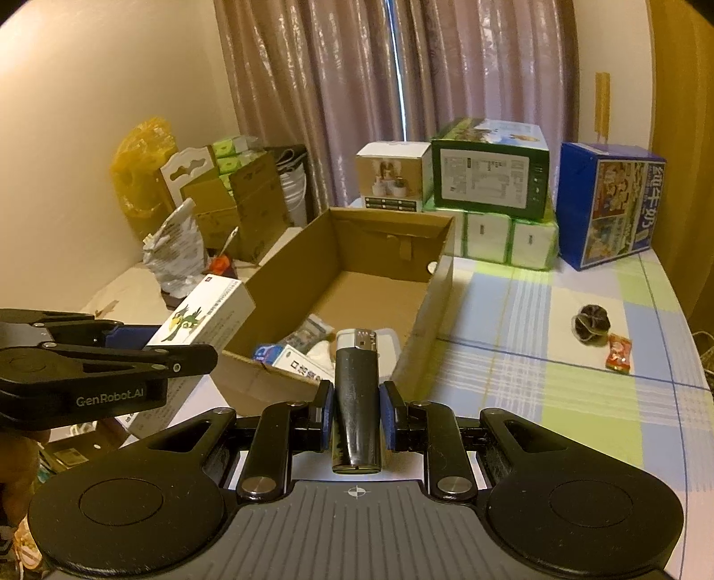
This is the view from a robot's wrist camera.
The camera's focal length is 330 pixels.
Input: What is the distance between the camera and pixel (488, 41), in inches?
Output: 39.6
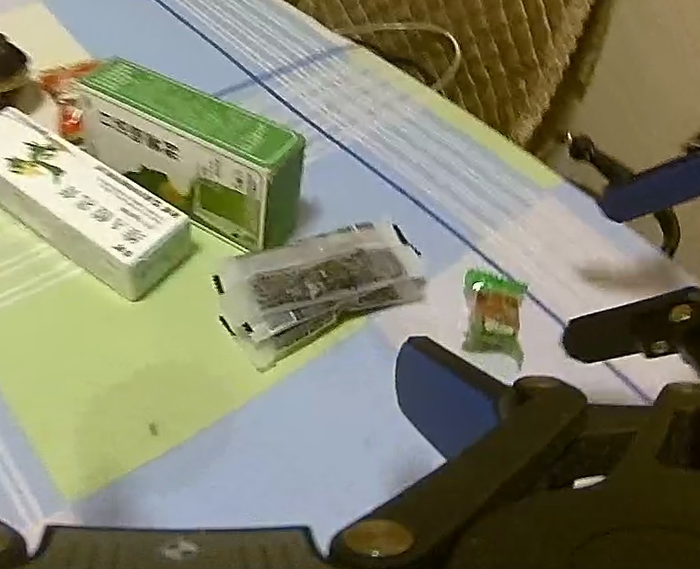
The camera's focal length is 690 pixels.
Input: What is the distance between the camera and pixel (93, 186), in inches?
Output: 11.9
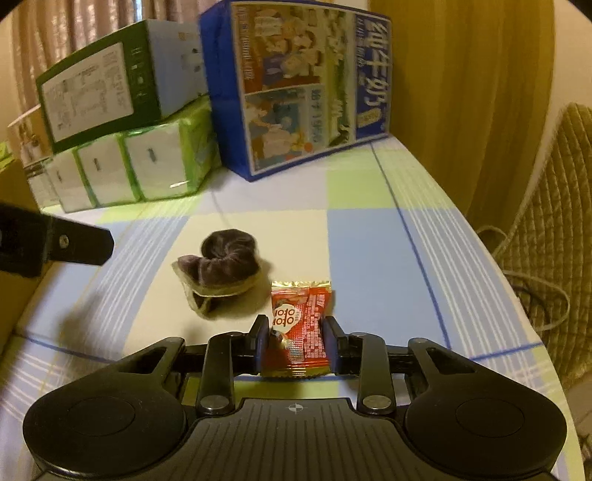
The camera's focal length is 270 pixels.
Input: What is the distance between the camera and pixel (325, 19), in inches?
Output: 10.2
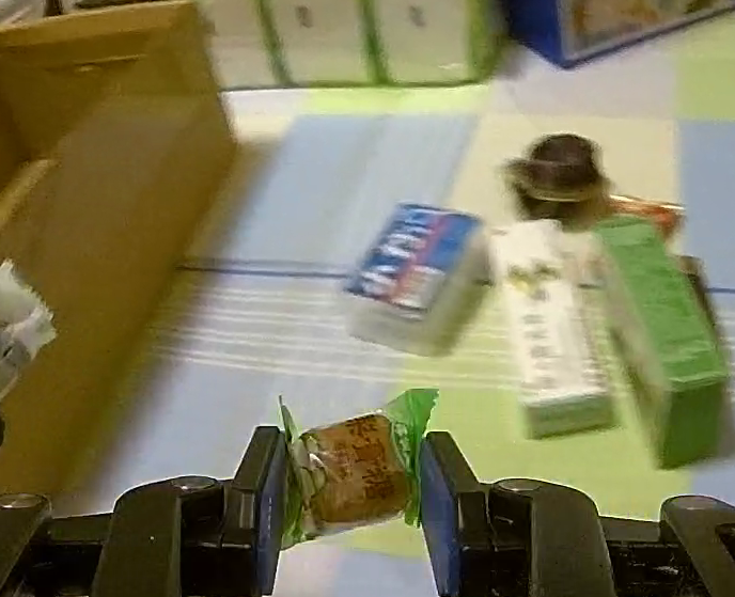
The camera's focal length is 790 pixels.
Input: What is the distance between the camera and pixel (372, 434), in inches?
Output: 5.9
